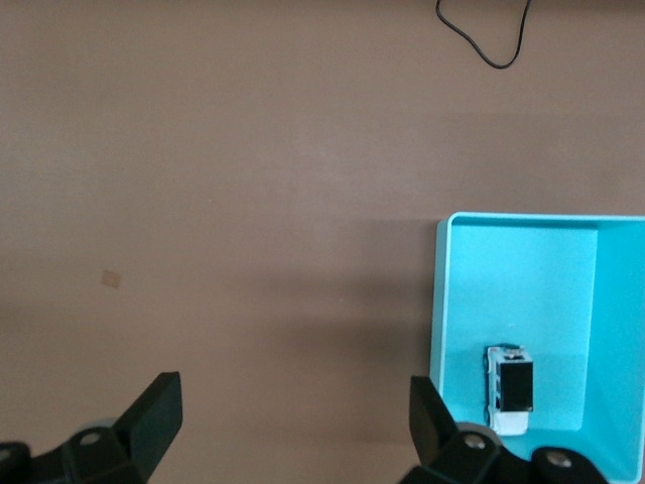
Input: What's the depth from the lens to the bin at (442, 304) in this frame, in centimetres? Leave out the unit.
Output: 48.1
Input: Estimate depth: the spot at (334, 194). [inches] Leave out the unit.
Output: 22.0
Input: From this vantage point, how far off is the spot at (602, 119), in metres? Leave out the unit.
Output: 0.527
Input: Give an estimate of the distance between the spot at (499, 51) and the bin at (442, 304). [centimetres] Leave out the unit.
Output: 35.3
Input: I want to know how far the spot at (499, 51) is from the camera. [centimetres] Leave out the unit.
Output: 53.0
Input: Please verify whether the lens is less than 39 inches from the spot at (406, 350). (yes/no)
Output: yes
